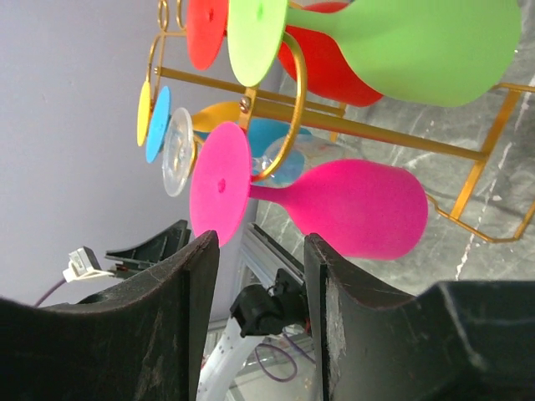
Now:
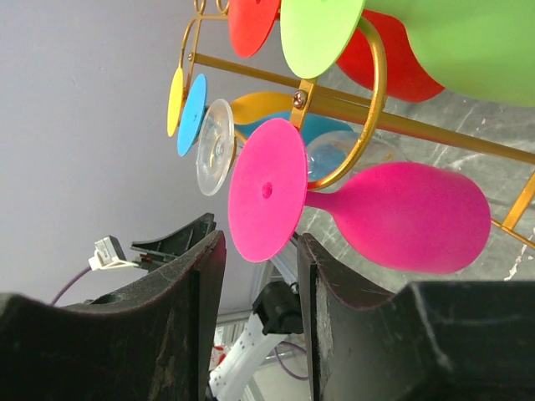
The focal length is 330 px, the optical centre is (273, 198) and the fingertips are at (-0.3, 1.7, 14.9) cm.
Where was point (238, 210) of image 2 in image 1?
[198, 206]
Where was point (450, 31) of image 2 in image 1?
[372, 43]
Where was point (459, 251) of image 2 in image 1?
[402, 239]
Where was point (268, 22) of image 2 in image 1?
[218, 38]
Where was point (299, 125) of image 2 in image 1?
[245, 127]
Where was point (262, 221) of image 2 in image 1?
[219, 211]
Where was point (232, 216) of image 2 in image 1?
[193, 212]
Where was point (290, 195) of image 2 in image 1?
[239, 188]
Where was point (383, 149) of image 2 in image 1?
[337, 150]
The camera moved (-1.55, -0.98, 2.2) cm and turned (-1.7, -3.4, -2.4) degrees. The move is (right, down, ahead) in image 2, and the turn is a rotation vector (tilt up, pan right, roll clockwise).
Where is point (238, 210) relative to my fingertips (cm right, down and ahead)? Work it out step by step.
In image 1: (198, 206)
Lens distortion: small
Corrected for the turn = (198, 206) rotated by (1.7, 3.4, 2.4) degrees = (218, 193)
Disparity in x = 218 - 238 = -20 px
Pixels from centre = 218 - 273 = -55 px
Depth = (focal length * move right - pixels from centre * move ahead) / disparity = (330 * (-1.55) - (-55) * 2.2) / (-20) = (-511.5 - (-121)) / (-20) = -390.5 / (-20) = 19.5 cm
Right of the camera = (x - centre x) * depth / focal length = (238 - 273) * 19.5 / 330 = -2.1 cm
Down from the camera = (y - centre y) * depth / focal length = (210 - 198) * 19.5 / 330 = 0.7 cm
From the fingertips = (right, down, depth) - fingertips = (-2.1, 0.7, 19.5) - (-0.3, 1.7, 14.9) = (-1.8, -1.0, 4.6) cm
Between the fingers? no
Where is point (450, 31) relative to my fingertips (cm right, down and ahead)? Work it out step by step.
In image 1: (372, 43)
Lens distortion: small
Corrected for the turn = (372, 43) rotated by (1.7, 3.4, 2.4) degrees = (402, 32)
Disparity in x = 402 - 450 = -48 px
Pixels from centre = 402 - 273 = 129 px
Depth = (focal length * move right - pixels from centre * move ahead) / disparity = (330 * (-1.55) - 129 * 2.2) / (-48) = (-511.5 - 283.8) / (-48) = -795.3 / (-48) = 16.6 cm
Right of the camera = (x - centre x) * depth / focal length = (450 - 273) * 16.6 / 330 = 8.9 cm
Down from the camera = (y - centre y) * depth / focal length = (31 - 198) * 16.6 / 330 = -8.4 cm
From the fingertips = (right, down, depth) - fingertips = (8.9, -8.4, 16.6) - (-0.3, 1.7, 14.9) = (9.2, -10.1, 1.7) cm
Between the fingers? no
